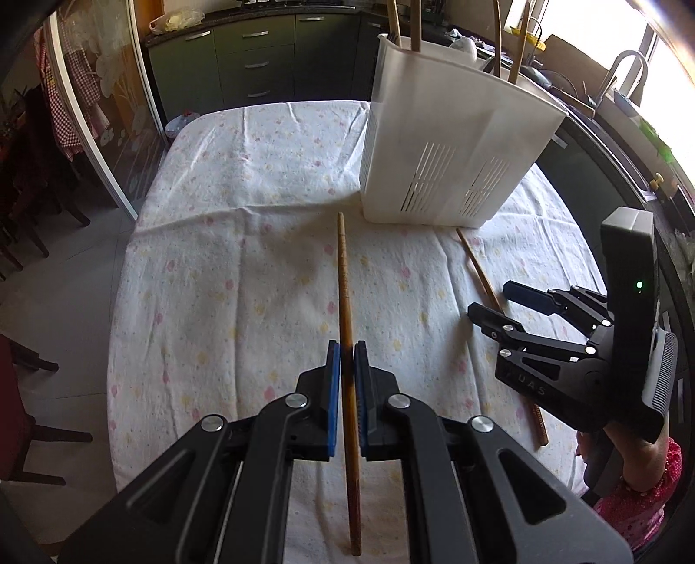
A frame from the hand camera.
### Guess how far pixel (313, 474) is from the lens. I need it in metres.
0.144 m

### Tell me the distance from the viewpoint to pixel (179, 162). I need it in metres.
0.260 m

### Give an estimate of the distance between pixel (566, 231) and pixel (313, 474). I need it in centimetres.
41.6 cm

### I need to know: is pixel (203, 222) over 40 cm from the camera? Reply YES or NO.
NO

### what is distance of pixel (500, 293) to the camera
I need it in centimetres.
22.0 cm

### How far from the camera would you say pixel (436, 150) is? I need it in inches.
6.3 in

